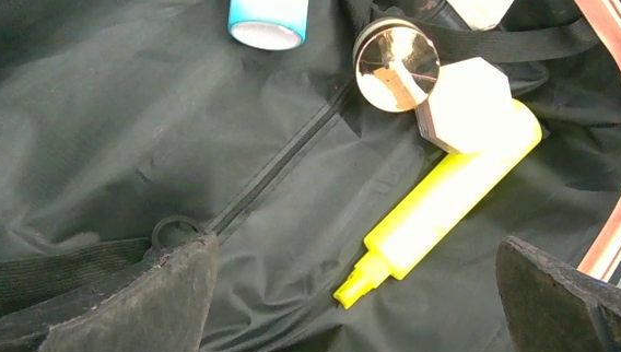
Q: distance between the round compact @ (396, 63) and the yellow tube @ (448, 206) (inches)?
They're about 4 in apart.
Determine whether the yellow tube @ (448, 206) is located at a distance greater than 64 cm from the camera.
nope
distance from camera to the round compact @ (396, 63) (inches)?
12 in, roughly.
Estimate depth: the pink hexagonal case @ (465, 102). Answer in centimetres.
Looks like 32 cm.
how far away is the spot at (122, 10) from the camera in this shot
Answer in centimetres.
30 cm from the camera.
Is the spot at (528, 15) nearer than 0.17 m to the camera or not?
nope
